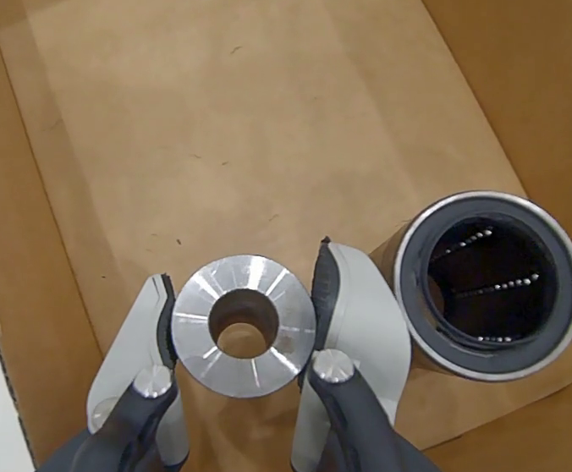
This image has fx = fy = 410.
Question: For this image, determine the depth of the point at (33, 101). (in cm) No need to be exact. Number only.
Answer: 19

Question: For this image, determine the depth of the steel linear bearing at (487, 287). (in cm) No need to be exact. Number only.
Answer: 14

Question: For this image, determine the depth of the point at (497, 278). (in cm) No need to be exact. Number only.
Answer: 13

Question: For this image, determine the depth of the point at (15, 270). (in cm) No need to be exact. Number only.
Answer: 13

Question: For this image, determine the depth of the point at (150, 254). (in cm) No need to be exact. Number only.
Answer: 18

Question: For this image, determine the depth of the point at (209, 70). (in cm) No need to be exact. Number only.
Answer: 20

